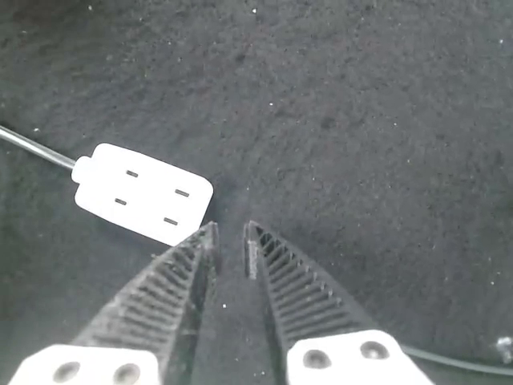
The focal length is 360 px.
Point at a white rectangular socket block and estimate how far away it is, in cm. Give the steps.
Pixel: (143, 194)
Endpoints: (74, 167), (203, 218)
Size in pixels = √((203 − 74)² + (218 − 167)²) = 139 px
Physical size ≈ 5.6 cm
Distance from the camera = focal length × physical size ÷ size in pixels = 360 × 5.6 ÷ 139 = 14.5 cm
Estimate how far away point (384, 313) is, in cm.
16.1
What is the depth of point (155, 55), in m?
0.167
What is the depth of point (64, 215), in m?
0.159
